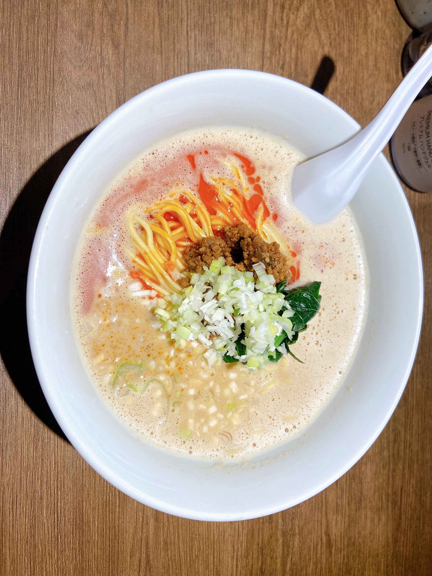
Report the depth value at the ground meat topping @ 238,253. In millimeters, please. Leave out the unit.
253

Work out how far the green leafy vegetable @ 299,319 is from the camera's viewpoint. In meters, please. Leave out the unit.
0.247

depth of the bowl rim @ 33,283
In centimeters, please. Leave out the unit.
20.5

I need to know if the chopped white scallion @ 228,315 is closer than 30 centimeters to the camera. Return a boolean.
True

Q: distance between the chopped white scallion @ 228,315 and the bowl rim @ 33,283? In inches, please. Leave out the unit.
3.5

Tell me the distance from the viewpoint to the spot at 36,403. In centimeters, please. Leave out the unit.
25.0

